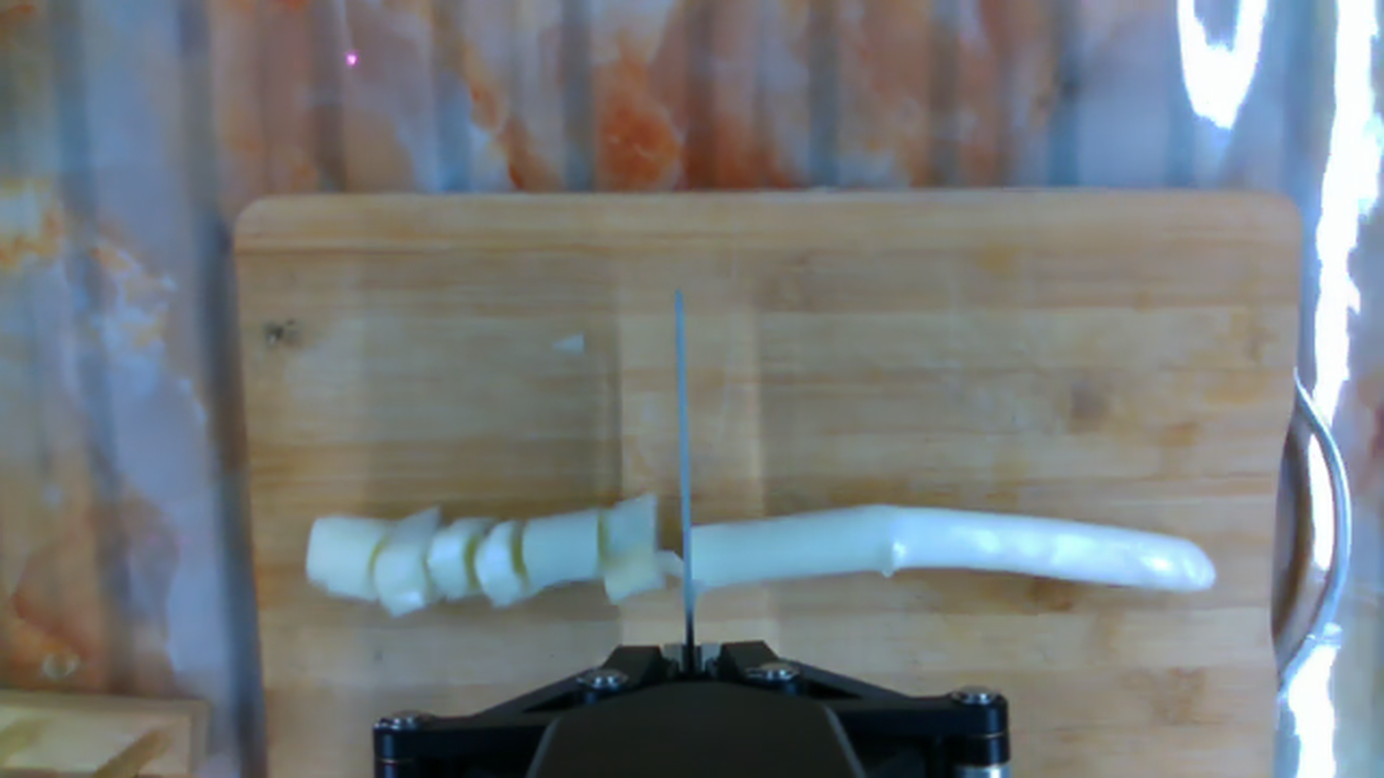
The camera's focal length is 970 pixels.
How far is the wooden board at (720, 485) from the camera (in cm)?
31.5
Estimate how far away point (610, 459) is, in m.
0.313
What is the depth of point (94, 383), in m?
0.322
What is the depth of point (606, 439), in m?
0.313
